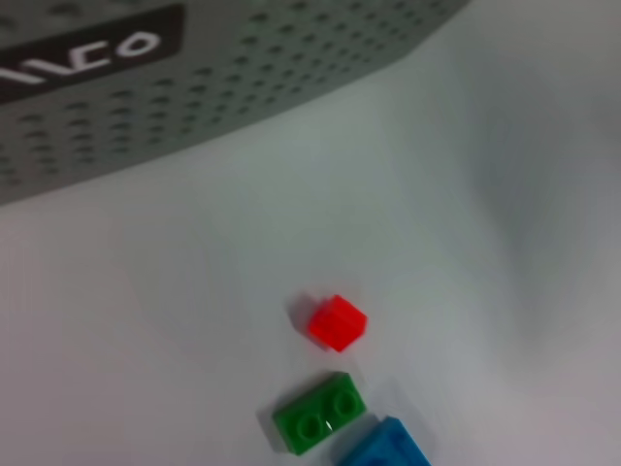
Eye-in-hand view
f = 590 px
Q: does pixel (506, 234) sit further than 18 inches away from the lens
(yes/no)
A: no
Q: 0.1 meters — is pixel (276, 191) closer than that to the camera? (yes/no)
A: no
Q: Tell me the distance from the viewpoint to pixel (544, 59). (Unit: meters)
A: 0.281 meters
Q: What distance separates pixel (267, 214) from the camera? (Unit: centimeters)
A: 22.7 centimeters
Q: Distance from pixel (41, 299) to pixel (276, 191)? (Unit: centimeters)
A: 9.1 centimeters
